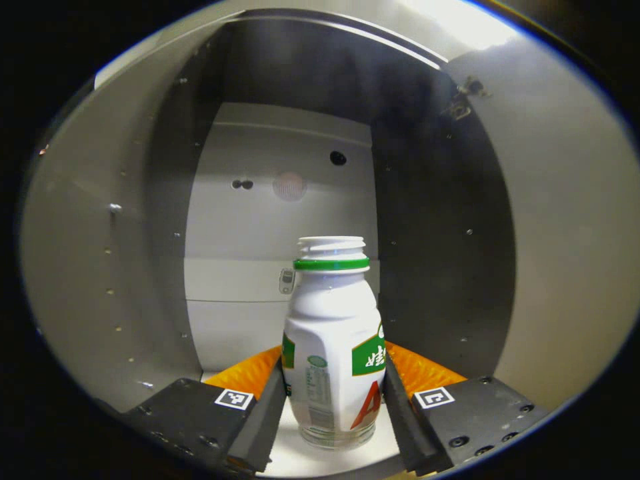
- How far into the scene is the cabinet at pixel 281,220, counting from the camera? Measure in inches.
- about 14 inches
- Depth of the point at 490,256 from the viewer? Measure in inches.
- about 7 inches
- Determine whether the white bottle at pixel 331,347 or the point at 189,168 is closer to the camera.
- the white bottle at pixel 331,347
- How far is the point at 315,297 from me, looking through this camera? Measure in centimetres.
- about 10 centimetres
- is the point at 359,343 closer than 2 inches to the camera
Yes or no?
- no
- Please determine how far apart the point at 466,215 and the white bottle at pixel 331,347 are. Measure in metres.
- about 0.25 metres
